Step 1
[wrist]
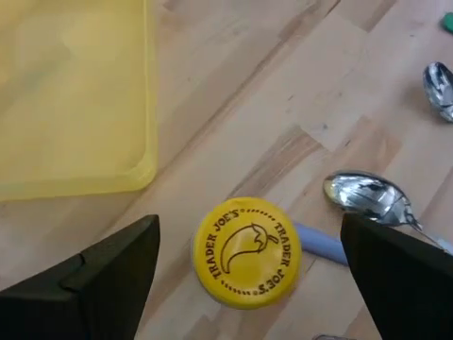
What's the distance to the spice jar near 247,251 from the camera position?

13.1 centimeters

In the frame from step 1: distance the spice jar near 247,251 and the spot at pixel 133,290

6.0 centimeters

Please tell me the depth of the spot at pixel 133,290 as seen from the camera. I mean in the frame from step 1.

8.2 centimeters

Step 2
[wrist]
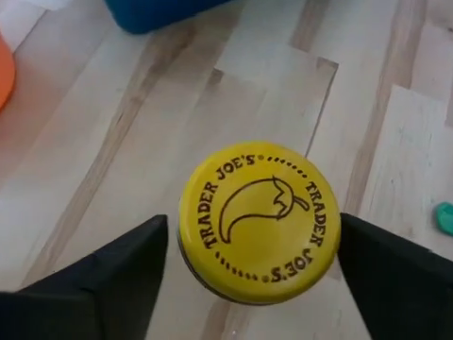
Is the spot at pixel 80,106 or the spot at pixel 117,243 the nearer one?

The spot at pixel 117,243

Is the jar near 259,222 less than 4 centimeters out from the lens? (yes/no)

No

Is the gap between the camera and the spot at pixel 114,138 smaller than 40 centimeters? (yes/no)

Yes

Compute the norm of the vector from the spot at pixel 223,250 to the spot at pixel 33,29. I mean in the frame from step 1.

29.7 centimeters

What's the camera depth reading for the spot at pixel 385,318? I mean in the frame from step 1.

8.3 centimeters

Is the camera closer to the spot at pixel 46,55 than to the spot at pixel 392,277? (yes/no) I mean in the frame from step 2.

No

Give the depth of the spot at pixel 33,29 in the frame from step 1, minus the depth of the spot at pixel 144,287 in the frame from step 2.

20.8 centimeters

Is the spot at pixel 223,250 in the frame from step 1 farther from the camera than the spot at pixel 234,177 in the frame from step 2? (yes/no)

Yes

